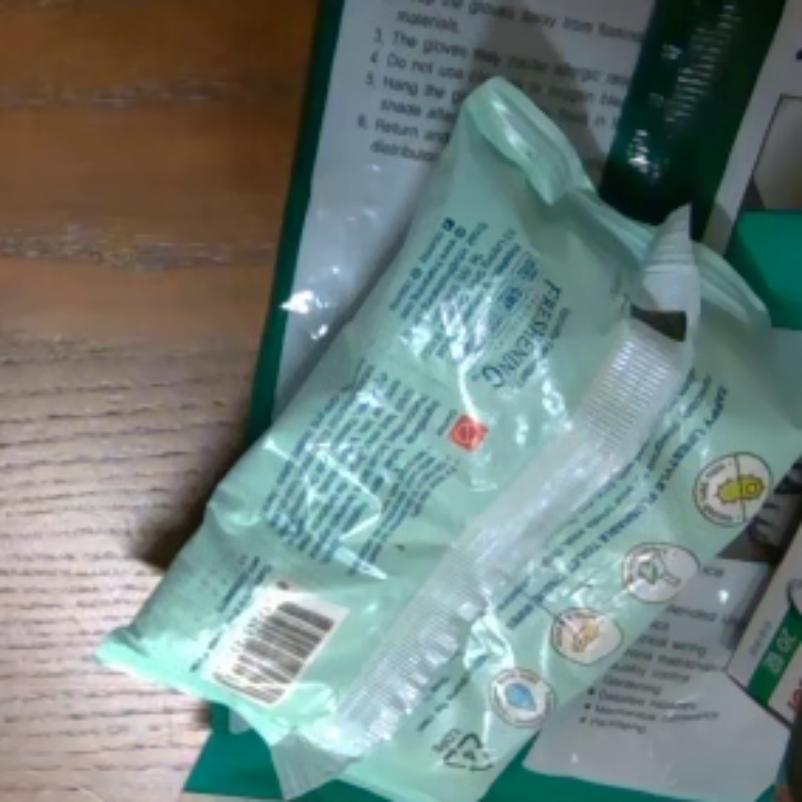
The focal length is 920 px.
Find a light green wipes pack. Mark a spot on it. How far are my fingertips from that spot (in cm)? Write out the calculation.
Where the fingertips would meet: at (306, 767), depth ~ 9.5 cm
Light green wipes pack: at (552, 419), depth ~ 14.8 cm
Forward = object depth - fingertip depth = 14.8 - 9.5 = 5.3 cm
Right of the fingertips ~ 3.9 cm
Down from the fingertips ~ -3.7 cm
Straight-line distance = sqrt(forward**2 + right**2 + down**2) = sqrt(5.3**2 + 3.9**2 + (-3.7)**2) = 7.5 cm
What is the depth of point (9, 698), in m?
0.213
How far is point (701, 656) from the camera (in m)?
0.195
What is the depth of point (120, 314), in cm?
18.1
